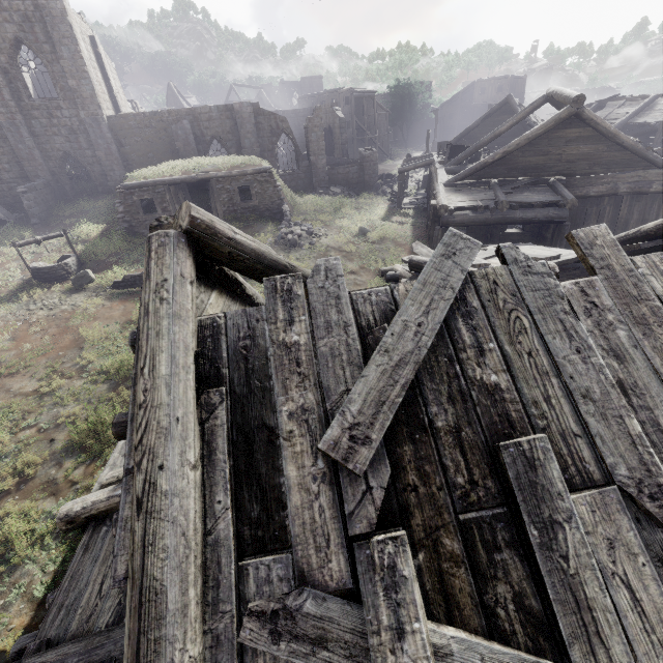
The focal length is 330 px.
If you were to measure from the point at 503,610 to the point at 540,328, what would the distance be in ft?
7.01

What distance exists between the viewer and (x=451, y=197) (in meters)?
13.9

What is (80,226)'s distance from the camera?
19594 mm

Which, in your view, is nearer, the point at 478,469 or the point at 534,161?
the point at 478,469

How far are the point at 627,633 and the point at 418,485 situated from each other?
57.5 inches

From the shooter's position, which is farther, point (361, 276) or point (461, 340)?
point (361, 276)

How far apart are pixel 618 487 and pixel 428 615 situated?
1.66 metres

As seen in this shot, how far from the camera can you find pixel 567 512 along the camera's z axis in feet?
7.52

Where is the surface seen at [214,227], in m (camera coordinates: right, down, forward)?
(-1.19, -1.06, 3.38)

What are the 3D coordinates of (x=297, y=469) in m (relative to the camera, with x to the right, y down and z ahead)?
(-0.26, 1.05, 2.53)

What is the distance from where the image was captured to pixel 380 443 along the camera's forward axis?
252cm

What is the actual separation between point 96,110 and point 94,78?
6.91ft

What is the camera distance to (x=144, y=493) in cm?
227

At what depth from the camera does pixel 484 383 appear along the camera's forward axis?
2.78m

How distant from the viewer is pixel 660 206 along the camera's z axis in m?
13.4

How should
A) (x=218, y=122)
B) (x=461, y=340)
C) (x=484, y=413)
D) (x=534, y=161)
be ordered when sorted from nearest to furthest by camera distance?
(x=484, y=413)
(x=461, y=340)
(x=534, y=161)
(x=218, y=122)

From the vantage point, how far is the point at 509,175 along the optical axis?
14.1 meters

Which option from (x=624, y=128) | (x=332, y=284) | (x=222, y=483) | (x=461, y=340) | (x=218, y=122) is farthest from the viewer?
(x=624, y=128)

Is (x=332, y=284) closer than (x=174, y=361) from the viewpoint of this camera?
No

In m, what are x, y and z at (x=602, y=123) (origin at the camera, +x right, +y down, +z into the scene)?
(10.07, -7.72, 12.33)

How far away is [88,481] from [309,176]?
26.7 meters

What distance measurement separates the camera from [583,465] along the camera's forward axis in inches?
98.7

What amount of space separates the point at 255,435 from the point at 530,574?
2161 mm
